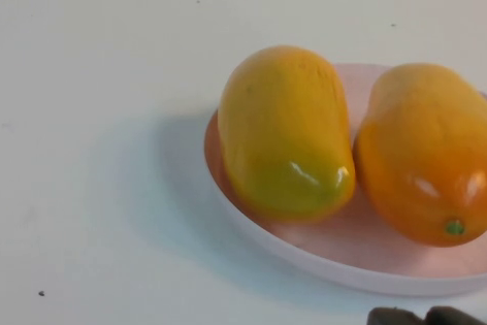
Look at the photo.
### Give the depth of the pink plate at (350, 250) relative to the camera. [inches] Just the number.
11.6

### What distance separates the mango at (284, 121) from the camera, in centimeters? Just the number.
28.3

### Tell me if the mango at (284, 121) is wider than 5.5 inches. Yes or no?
no

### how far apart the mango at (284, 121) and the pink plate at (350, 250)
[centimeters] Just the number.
6.9

